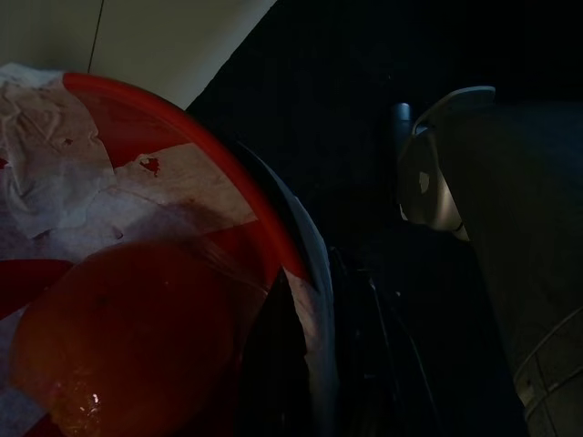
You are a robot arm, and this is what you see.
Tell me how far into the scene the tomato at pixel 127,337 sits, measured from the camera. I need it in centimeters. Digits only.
9.8

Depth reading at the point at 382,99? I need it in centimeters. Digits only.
58.6

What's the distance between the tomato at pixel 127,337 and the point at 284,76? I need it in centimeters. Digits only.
55.9

